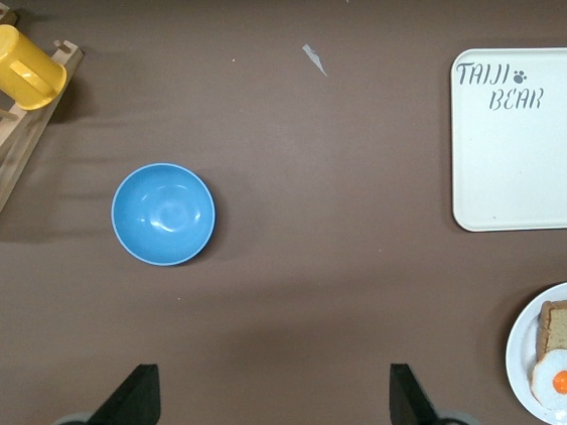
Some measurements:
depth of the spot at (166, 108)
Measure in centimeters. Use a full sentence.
In camera coordinates, the spot at (166, 108) has a depth of 56.4 cm.
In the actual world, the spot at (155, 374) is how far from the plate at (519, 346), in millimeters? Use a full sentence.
The 3D distance between the spot at (155, 374) and the plate at (519, 346) comes to 573 mm.
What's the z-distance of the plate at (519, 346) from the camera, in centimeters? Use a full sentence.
Seen from the camera, the plate at (519, 346) lies at a depth of 54.3 cm.
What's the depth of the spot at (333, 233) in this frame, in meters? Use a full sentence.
From the viewpoint of this photo, the spot at (333, 233) is 0.566 m away.
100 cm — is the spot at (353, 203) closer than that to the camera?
yes
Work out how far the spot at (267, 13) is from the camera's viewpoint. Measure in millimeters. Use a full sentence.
Along the camera's viewing axis, the spot at (267, 13) is 562 mm out.
